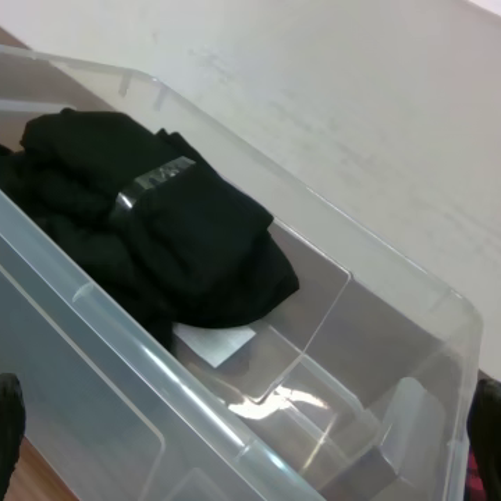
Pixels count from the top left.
Operator: How far the fingers are from the black clothing? In centimeters, please. Answer in a sentence.
Robot: From the end effector fingertips to the black clothing it is 23.5 cm.
Operator: Gripper aimed at the container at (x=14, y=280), within 4.8 cm?
Robot: No.
Operator: how much further forward from the gripper tips to the white label
In centimeters, please. Answer in a sentence.
Robot: The approach depth from the fingertips to the white label is about 21.7 cm.
Operator: Gripper needs to go left or right to reach the white label? Answer in a sentence.
Robot: With respect to the fingers, the white label is located on the left.
